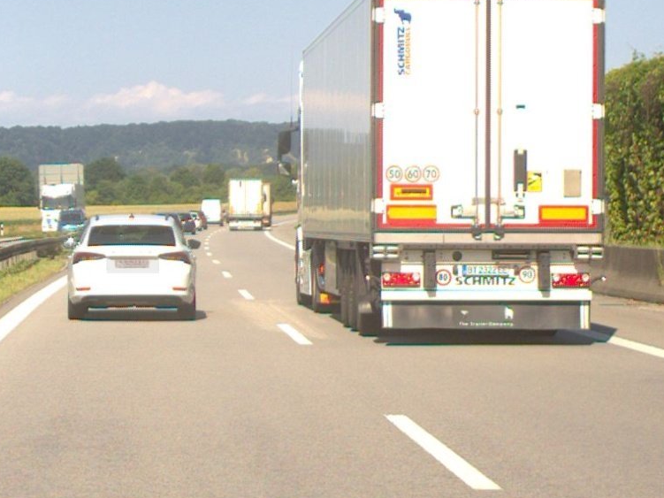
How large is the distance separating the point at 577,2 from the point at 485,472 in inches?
633

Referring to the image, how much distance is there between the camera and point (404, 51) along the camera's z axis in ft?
107

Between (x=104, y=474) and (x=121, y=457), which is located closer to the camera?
(x=104, y=474)

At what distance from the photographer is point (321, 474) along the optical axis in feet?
56.7

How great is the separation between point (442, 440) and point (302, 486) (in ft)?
10.9

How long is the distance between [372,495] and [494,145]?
17248 mm

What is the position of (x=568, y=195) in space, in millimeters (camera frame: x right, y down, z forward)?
(2557, -582, 32957)

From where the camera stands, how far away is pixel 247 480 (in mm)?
16909

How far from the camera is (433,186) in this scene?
108ft

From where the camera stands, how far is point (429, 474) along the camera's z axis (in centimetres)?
1727

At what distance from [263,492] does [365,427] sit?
15.1 ft

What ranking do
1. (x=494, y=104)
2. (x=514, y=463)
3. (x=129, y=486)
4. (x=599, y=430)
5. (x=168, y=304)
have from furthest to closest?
(x=168, y=304) → (x=494, y=104) → (x=599, y=430) → (x=514, y=463) → (x=129, y=486)

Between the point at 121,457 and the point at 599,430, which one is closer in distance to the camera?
the point at 121,457

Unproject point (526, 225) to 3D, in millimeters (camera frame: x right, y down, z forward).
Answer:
(2109, -255, 33051)

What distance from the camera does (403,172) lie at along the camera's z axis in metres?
32.8

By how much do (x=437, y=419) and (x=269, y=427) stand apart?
154cm

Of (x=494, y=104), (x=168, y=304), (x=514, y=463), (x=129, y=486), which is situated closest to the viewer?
(x=129, y=486)

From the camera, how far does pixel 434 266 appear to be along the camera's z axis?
108 ft

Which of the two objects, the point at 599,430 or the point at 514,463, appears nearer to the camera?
the point at 514,463

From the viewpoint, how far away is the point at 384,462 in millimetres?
18036

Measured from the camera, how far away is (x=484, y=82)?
108 feet

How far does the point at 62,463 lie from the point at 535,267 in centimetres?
1592

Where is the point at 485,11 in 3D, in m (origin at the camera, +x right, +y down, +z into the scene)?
(1.66, -2.55, 32.87)
